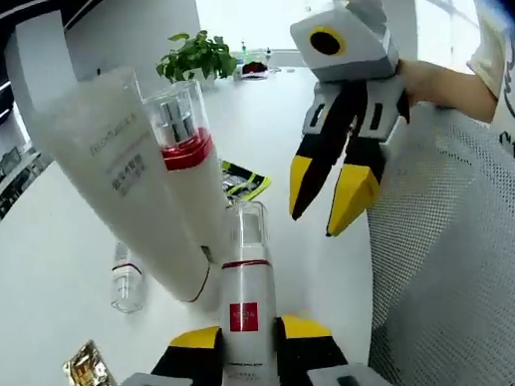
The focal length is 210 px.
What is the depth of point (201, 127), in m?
0.127
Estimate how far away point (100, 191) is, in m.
0.070
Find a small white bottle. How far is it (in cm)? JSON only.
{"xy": [249, 309], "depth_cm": 10.2}
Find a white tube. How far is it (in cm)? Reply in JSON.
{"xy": [96, 132], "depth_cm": 6.2}
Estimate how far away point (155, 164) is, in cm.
10.0
